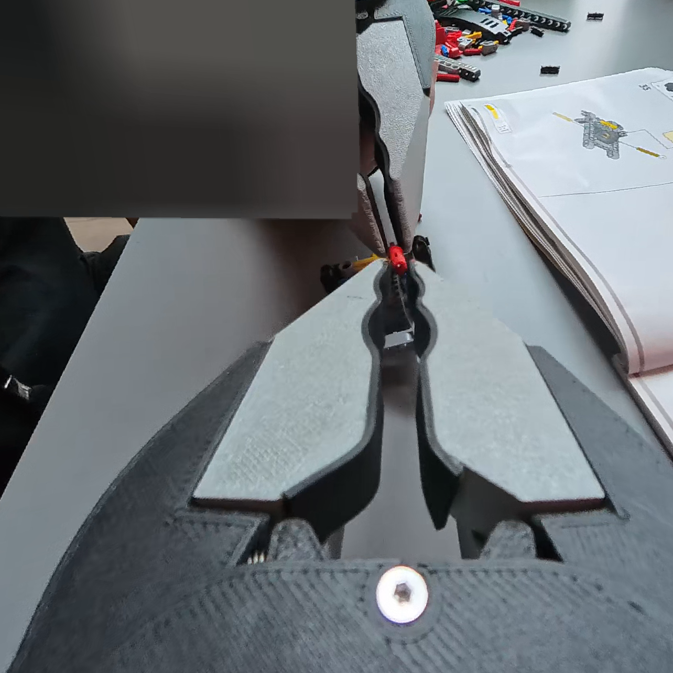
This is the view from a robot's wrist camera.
Q1. Work out how far pixel x=347, y=333 is from the camera's viewpoint.
[A] 14.6 cm [B] 10.0 cm [C] 6.9 cm
A1. B

Q2. Depth to pixel x=160, y=584, please.
[A] 6.1 cm [B] 2.9 cm
A2. A

Q3. How far is pixel x=666, y=49 from me, looking through this camera?
[A] 50.3 cm [B] 32.7 cm
A3. B

Q4. Work out how far pixel x=512, y=196 is from the camera's viewpoint.
[A] 96.4 cm [B] 190.4 cm [C] 48.8 cm [D] 24.7 cm
A4. D

Q5. Looking at this photo, what's the depth of pixel x=545, y=213?
[A] 22.0 cm [B] 13.9 cm
A5. A

